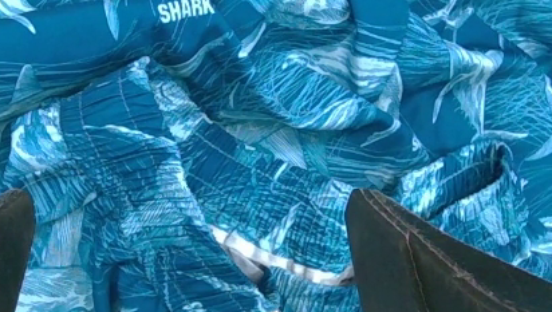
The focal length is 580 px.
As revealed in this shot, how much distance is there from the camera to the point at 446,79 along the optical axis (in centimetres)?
32.6

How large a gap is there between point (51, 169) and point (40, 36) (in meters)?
0.054

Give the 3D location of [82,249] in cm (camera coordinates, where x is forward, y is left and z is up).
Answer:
(25.5, 8.7, -4.2)

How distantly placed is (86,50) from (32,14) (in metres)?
0.026

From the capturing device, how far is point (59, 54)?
0.749ft

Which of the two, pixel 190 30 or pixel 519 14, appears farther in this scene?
pixel 519 14

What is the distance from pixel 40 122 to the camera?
0.742 ft

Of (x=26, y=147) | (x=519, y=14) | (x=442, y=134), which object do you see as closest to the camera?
(x=26, y=147)

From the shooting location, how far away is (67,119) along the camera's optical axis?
0.228m

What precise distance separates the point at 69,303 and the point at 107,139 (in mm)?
81

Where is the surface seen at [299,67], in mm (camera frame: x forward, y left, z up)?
(300, -11, 46)

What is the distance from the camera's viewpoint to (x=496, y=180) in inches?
13.63

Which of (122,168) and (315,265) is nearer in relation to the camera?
(122,168)

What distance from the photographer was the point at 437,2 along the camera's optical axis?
33.1 centimetres

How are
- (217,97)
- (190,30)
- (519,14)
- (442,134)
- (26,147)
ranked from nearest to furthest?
1. (26,147)
2. (190,30)
3. (217,97)
4. (442,134)
5. (519,14)

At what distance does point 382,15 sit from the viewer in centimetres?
29.3

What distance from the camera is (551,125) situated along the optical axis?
1.213 ft

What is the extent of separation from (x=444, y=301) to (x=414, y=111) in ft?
0.848

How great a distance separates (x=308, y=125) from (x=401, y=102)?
7.2 cm

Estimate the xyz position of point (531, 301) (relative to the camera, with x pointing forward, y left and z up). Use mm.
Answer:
(81, -34, -19)

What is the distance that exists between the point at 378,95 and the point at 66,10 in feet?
0.550

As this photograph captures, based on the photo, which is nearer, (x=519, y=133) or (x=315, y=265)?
(x=315, y=265)

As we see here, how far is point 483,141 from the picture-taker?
36.1 cm
